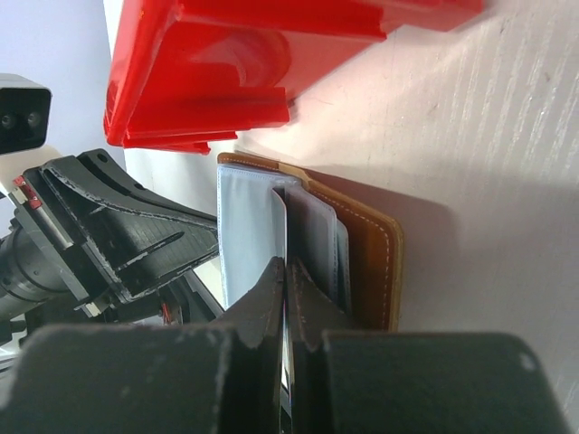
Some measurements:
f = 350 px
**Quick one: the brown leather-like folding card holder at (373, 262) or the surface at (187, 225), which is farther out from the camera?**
surface at (187, 225)

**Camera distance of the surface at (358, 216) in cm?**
13.4

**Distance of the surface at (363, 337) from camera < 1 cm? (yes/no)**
No.

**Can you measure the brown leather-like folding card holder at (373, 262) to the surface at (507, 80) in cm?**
7.2

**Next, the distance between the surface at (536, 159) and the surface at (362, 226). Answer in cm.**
6.2

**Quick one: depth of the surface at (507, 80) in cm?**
8.4

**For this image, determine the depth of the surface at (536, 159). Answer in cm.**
8.2

